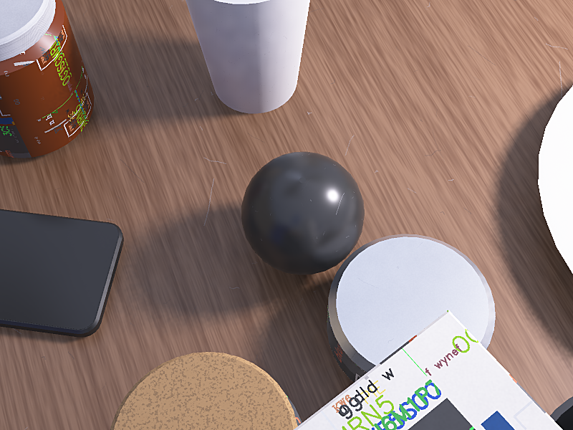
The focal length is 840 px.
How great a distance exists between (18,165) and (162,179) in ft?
0.294

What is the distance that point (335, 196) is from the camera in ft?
1.398

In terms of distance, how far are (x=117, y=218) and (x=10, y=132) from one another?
0.079 m

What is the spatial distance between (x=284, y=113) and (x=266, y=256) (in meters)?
0.125

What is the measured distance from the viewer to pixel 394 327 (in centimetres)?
41.8

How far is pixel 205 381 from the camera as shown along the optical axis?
338 millimetres

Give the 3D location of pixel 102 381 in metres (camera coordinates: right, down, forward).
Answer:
(-0.098, 0.088, 0.443)

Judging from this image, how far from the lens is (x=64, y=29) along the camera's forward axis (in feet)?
1.522

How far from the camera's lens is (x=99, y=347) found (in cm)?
45.3

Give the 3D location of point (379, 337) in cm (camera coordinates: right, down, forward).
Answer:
(4.6, 6.1, 41.5)

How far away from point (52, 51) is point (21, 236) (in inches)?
4.19

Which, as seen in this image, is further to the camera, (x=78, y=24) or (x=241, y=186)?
(x=78, y=24)

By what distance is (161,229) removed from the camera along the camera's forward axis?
1.605 feet

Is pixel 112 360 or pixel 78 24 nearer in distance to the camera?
pixel 112 360

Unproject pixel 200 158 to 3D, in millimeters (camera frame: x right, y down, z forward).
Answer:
(-53, -35, 514)

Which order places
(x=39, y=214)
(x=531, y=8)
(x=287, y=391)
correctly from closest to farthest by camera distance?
(x=287, y=391) → (x=39, y=214) → (x=531, y=8)

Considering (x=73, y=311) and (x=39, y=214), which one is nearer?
(x=73, y=311)

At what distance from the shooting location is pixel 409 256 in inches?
17.24

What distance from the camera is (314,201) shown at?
42.2 cm

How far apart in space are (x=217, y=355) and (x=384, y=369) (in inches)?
5.42

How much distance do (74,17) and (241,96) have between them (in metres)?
0.147

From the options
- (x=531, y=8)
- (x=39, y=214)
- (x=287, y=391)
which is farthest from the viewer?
(x=531, y=8)

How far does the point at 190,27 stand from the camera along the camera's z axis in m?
0.568
